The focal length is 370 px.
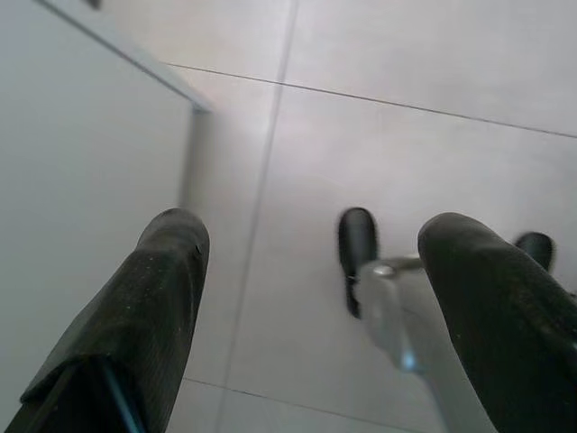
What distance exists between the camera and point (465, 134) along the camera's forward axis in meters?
0.618

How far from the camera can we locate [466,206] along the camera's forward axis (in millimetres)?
629

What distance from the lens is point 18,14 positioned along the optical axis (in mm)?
250

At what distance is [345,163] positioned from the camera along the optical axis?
634 mm

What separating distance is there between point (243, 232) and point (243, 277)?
82mm

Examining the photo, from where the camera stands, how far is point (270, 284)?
66.2 centimetres

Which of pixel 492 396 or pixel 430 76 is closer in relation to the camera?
pixel 492 396

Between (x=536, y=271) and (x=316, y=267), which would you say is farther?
(x=316, y=267)

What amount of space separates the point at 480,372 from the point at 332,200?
0.571 meters

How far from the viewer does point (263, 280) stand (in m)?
0.662

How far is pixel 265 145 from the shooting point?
25.19 inches

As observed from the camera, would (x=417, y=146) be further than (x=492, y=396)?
Yes

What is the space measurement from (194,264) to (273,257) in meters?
0.580

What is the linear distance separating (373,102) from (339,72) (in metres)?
0.077

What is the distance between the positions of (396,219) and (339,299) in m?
0.174

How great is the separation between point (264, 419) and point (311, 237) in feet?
1.161

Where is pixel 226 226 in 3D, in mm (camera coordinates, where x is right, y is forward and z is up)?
(-116, 658, -20)

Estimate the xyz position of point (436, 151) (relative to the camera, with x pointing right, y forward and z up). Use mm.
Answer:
(246, 623, 110)

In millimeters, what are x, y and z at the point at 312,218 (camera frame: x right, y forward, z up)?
(36, 648, -5)

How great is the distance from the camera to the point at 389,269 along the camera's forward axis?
337 millimetres

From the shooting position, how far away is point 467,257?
0.081 metres
